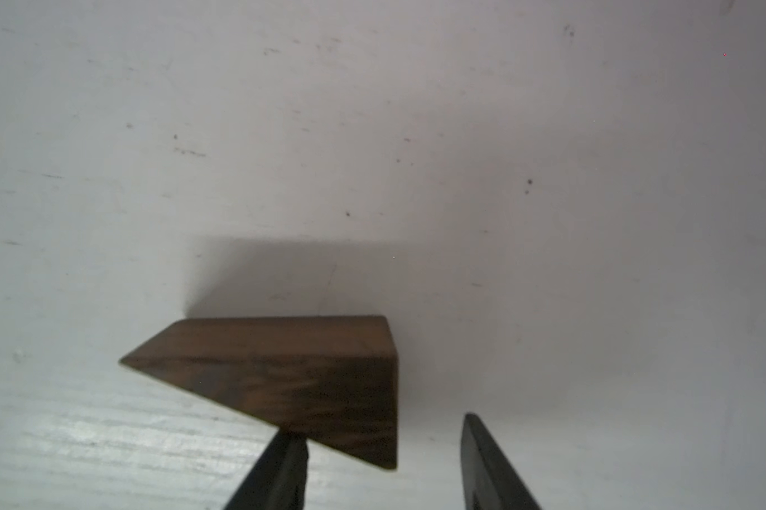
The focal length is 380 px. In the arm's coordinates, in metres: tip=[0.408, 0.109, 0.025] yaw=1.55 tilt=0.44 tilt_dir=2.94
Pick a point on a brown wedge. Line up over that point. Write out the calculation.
Brown wedge: pixel (300, 377)
Spot straight below the gripper: (376, 437)
Gap right in the picture ≈ -0.017 m
Gap up in the picture ≈ 0.020 m
Picture right, in the arm's axes = (cos(yaw), sin(yaw)) = (cos(1.55), sin(1.55)) = (0.021, 1.000)
Picture up, in the arm's axes = (-sin(yaw), cos(yaw)) = (-1.000, 0.021)
Move = gap right · picture right + gap up · picture up = -0.017 · (0.021, 1.000) + 0.020 · (-1.000, 0.021) = (-0.020, -0.017) m
Goal = tip + move = (0.408, 0.109) + (-0.020, -0.017) = (0.388, 0.092) m
Length of the move = √((-0.020)² + (-0.017)²) = 0.026 m
Already lined up (within 0.02 m)? 0.026 ≥ 0.02, so no
